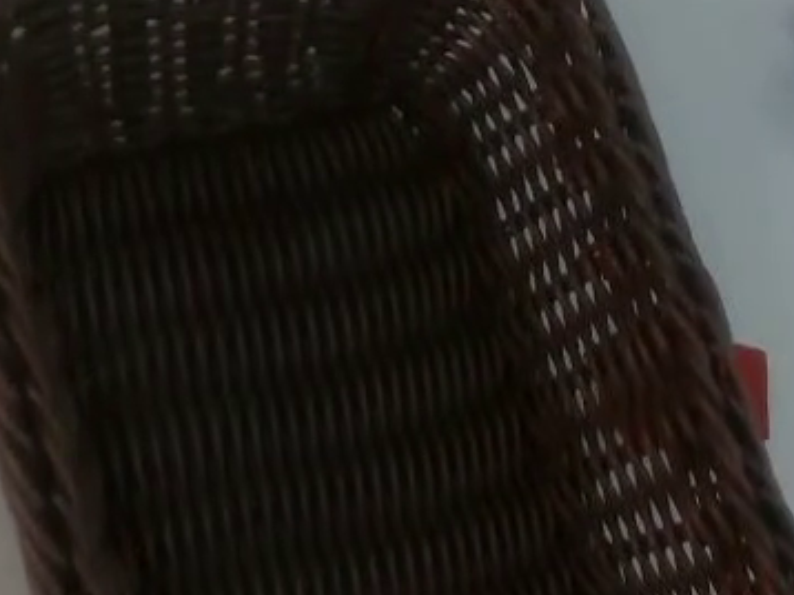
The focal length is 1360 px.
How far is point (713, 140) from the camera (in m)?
0.46
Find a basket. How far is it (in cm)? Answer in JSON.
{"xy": [344, 327], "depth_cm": 38.7}
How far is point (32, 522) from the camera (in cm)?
29.6
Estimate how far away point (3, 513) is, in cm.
35.7
